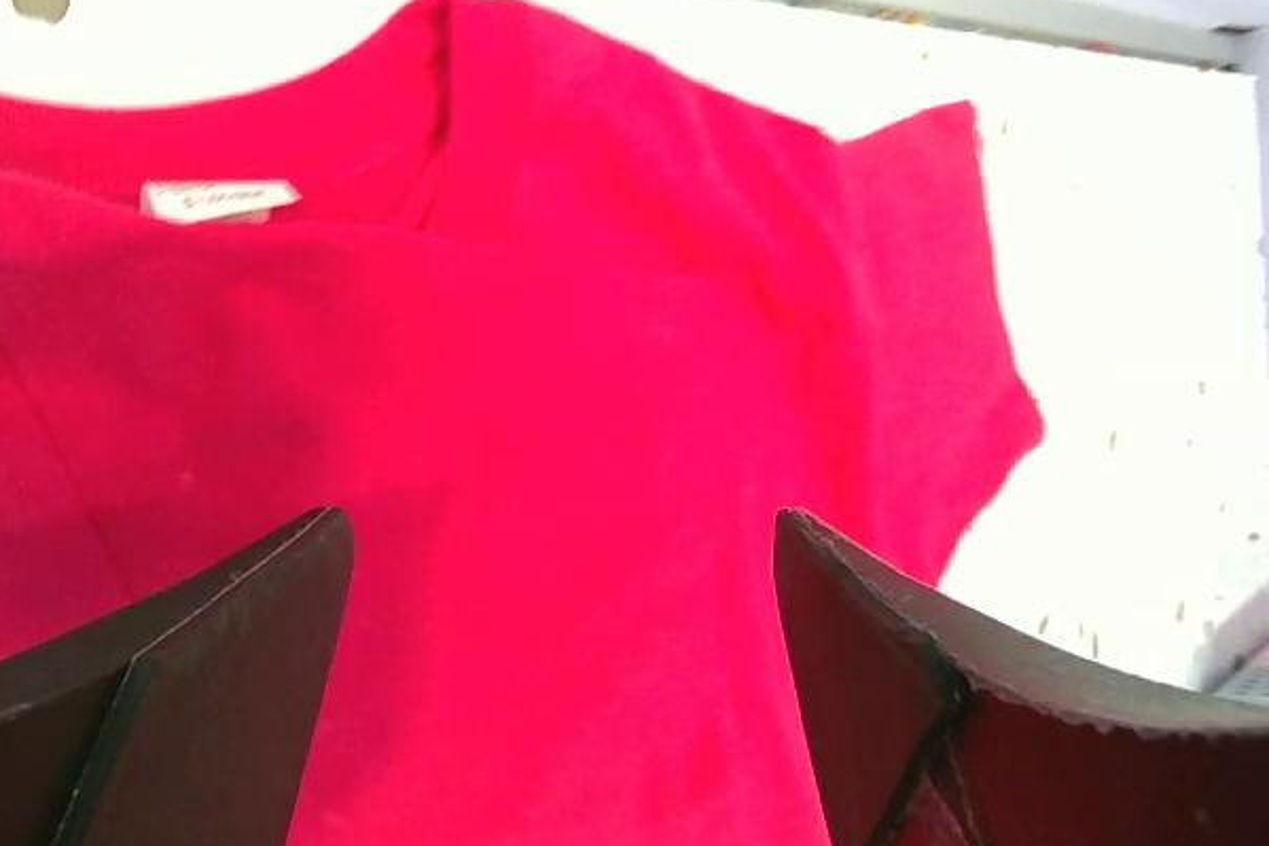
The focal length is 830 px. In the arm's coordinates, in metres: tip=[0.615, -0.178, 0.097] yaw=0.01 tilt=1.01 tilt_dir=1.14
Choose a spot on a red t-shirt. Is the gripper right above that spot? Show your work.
Red t-shirt: at (583, 314)
Going straight down, the gripper lands at: (404, 491)
Offset right in the image ≈ 0.053 m
Offset up in the image ≈ 0.048 m
Image right, in the arm's axes = (cos(yaw), sin(yaw)) = (cos(0.01), sin(0.01)) = (1.000, 0.010)
Image up, in the arm's axes = (-sin(yaw), cos(yaw)) = (-0.010, 1.000)
Move = offset right × image right + offset up × image up = 0.053 × (1.000, 0.010) + 0.048 × (-0.010, 1.000) = (0.053, 0.049) m
Goal = tip + move = (0.615, -0.178) + (0.053, 0.049) = (0.668, -0.129) m
Distance to move = √(0.053² + 0.049²) = 0.072 m
Lined up (within 0.02 m)? 0.072 ≥ 0.02, so no
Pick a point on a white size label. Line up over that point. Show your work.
White size label: at (170, 200)
Going straight down, the gripper lands at: (404, 491)
Offset right in the image ≈ -0.055 m
Offset up in the image ≈ 0.065 m
Image right, in the arm's axes = (cos(yaw), sin(yaw)) = (cos(0.01), sin(0.01)) = (1.000, 0.010)
Image up, in the arm's axes = (-sin(yaw), cos(yaw)) = (-0.010, 1.000)
Move = offset right × image right + offset up × image up = -0.055 × (1.000, 0.010) + 0.065 × (-0.010, 1.000) = (-0.056, 0.064) m
Goal = tip + move = (0.615, -0.178) + (-0.056, 0.064) = (0.559, -0.114) m
Distance to move = √((-0.056)² + 0.064²) = 0.085 m
Already lined up (within 0.02 m)? 0.085 ≥ 0.02, so no
